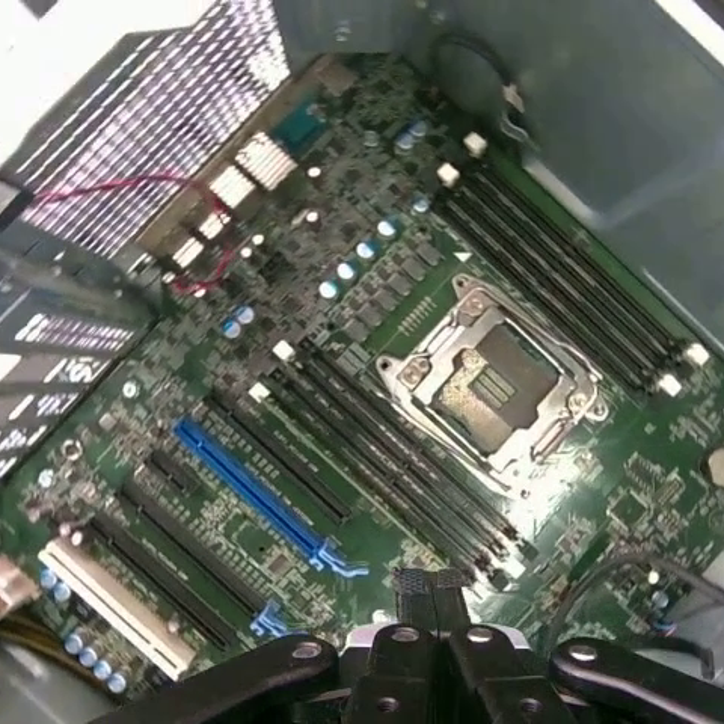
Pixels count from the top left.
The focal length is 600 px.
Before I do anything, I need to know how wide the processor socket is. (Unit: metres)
0.083m
